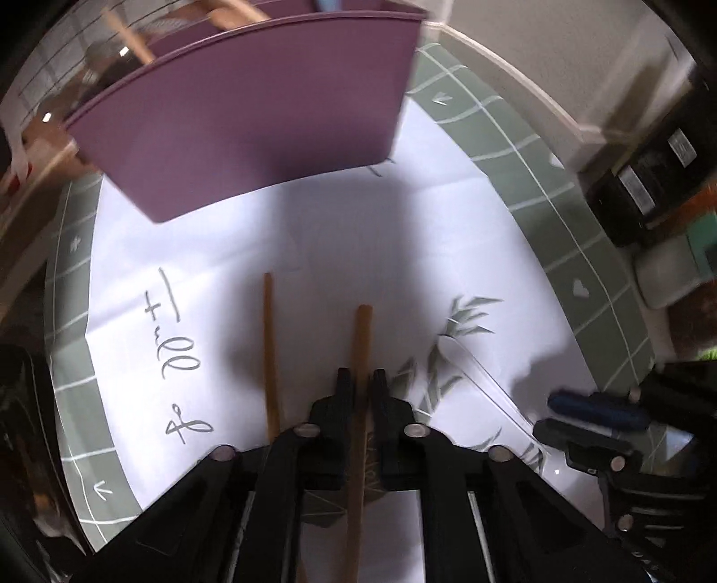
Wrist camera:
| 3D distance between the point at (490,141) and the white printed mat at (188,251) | 0.24m |
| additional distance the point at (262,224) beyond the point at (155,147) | 0.06m |
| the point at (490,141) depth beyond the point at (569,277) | 0.03m |
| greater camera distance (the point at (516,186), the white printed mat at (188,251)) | the point at (516,186) |
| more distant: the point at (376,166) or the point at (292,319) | the point at (376,166) |
